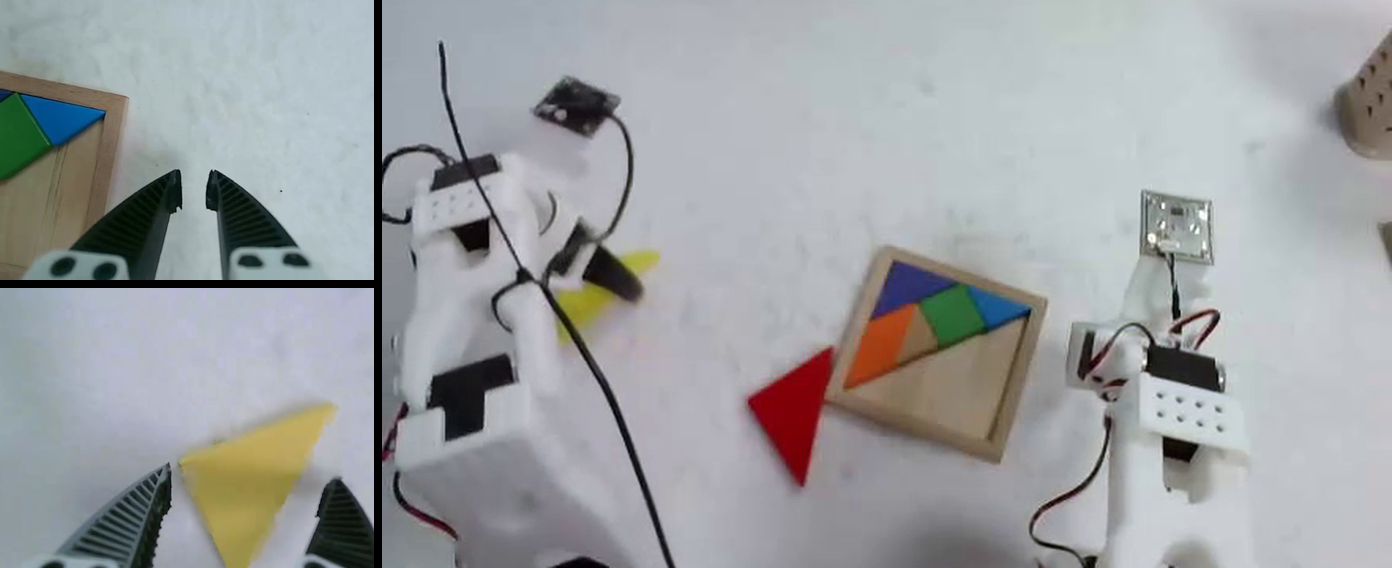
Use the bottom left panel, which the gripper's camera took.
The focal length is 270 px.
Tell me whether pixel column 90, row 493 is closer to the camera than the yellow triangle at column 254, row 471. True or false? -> false
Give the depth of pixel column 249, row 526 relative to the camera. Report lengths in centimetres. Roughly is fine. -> 13 cm from the camera.
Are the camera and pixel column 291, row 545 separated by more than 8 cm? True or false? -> true
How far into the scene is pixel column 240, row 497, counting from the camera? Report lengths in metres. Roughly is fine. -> I'd say 0.13 m.
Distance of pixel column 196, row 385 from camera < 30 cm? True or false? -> true
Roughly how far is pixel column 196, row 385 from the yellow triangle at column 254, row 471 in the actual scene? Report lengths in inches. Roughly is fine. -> About 2 in, straight-line.
